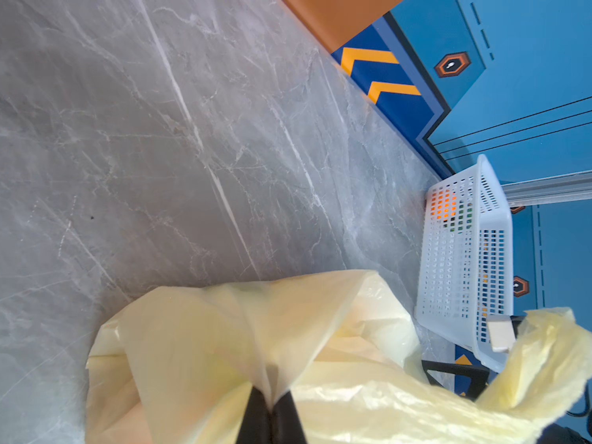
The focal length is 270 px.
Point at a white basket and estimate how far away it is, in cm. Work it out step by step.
Location: (466, 260)
Endpoints: (461, 345), (478, 157)
Apparent size = √((478 − 461)² + (345 − 157)²) = 189 px
Physical size ≈ 31.6 cm
Depth = focal length × physical size / apparent size = 270 × 31.6 / 189 = 45.1 cm
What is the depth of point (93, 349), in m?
0.189
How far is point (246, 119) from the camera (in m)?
0.290
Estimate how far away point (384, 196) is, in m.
0.470
